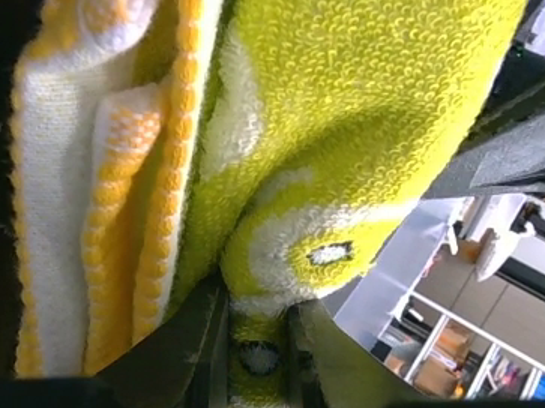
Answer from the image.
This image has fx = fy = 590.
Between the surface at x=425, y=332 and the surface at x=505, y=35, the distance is 4.452 m.
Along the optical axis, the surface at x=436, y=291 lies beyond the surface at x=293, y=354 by 4.331 m.
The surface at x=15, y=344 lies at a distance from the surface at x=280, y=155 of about 0.064 m.
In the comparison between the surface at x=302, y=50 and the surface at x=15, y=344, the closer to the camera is the surface at x=302, y=50.
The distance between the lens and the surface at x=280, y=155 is 0.102 m.
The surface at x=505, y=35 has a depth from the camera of 0.093 m.
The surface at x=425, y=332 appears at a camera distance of 4.299 m.
